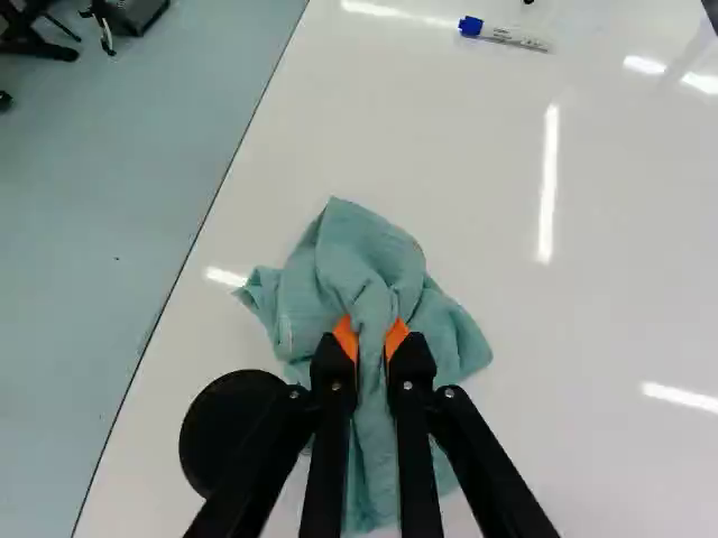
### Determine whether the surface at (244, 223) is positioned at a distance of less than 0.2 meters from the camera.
No

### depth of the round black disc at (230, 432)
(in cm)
19.6 centimeters

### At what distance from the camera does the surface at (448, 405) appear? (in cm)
11.8 centimeters

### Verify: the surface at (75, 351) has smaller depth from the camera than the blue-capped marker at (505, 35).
No

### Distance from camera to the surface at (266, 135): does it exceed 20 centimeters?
Yes

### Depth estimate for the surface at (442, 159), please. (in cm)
27.7 centimeters

